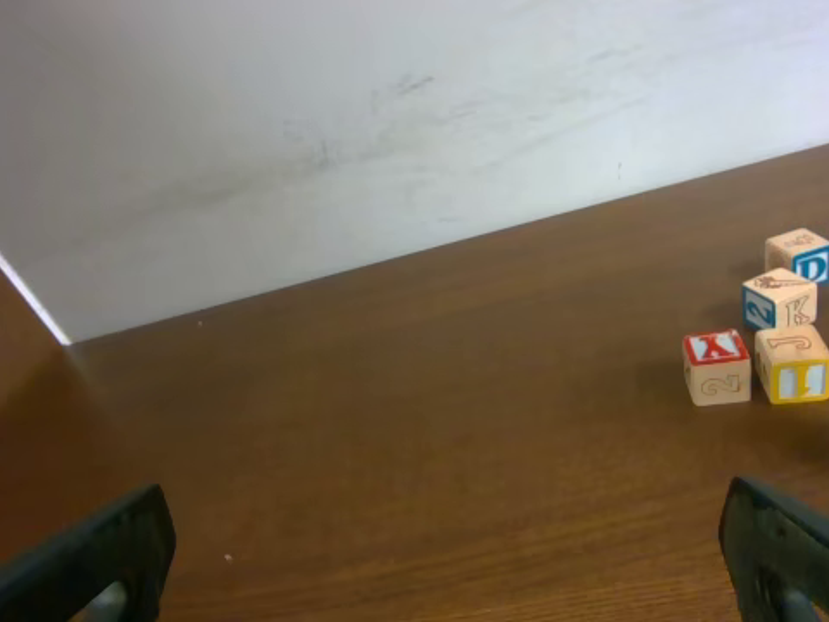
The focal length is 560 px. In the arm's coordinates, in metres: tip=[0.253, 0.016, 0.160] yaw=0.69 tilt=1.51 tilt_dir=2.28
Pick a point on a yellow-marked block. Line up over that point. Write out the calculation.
Yellow-marked block: pixel (795, 365)
Going straight down, the gripper lands: below the picture
Offset right in the picture ≈ 0.151 m
Offset up in the picture ≈ 0.177 m
Picture right, in the arm's axes = (cos(yaw), sin(yaw)) = (cos(0.69), sin(0.69)) = (0.771, 0.637)
Picture up, in the arm's axes = (-sin(yaw), cos(yaw)) = (-0.637, 0.771)
Move = offset right × picture right + offset up × picture up = 0.151 × (0.771, 0.637) + 0.177 × (-0.637, 0.771) = (0.004, 0.233) m
Target = tip + move = (0.253, 0.016) + (0.004, 0.233) = (0.257, 0.249) m
Distance to move = √(0.004² + 0.233²) = 0.233 m
Lined up already (within 0.02 m)? 0.233 ≥ 0.02, so no
